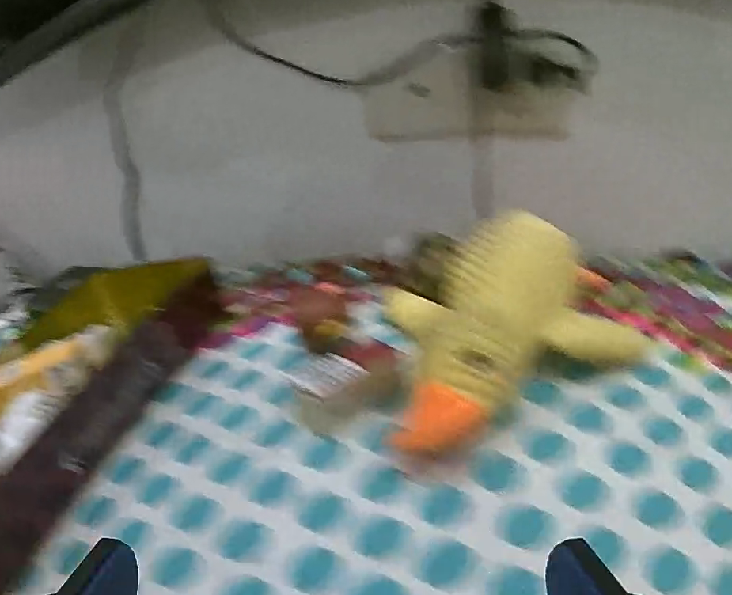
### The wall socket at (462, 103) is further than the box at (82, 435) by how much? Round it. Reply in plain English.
Depth-wise, the wall socket at (462, 103) exceeds the box at (82, 435) by 6 inches.

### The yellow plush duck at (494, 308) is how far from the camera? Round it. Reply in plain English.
Relative to the camera, the yellow plush duck at (494, 308) sits at a depth of 10 inches.

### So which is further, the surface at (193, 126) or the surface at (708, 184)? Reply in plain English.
For the surface at (193, 126) versus the surface at (708, 184), the deeper object is the surface at (193, 126).

